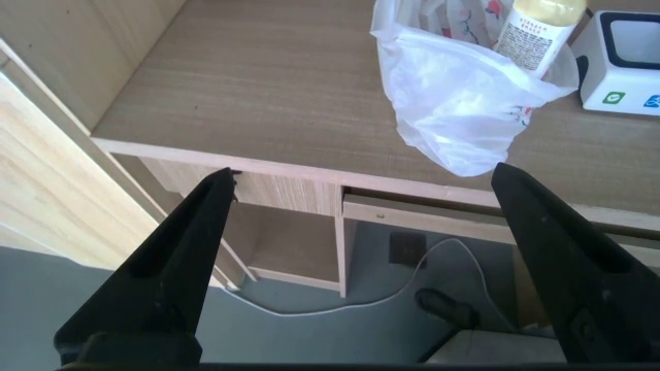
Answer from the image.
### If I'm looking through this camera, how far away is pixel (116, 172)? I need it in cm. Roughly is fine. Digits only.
48

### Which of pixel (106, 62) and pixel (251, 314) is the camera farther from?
pixel (251, 314)

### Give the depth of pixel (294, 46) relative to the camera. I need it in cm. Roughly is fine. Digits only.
50

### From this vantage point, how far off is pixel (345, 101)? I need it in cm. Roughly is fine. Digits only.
44

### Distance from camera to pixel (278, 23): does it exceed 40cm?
yes

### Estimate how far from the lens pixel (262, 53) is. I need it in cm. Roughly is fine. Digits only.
49

